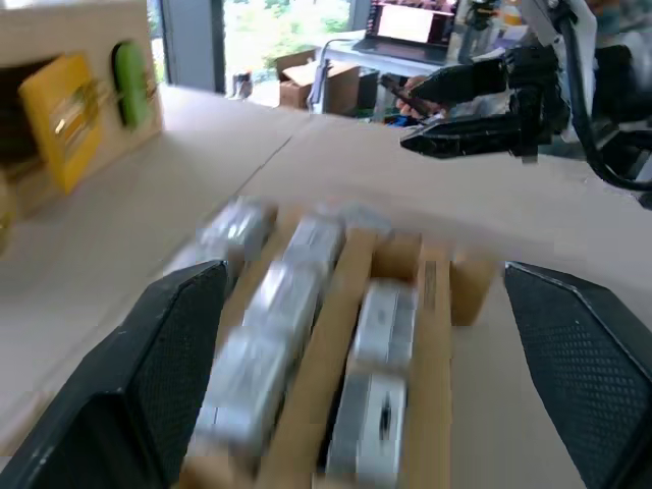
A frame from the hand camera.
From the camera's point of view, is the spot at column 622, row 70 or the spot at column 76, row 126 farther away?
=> spot at column 76, row 126
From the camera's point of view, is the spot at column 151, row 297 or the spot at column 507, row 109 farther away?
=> spot at column 507, row 109
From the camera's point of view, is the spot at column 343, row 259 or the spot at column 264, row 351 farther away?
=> spot at column 343, row 259
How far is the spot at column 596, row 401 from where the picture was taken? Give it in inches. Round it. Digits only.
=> 3
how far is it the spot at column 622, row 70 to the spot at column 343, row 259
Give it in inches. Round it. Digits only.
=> 8
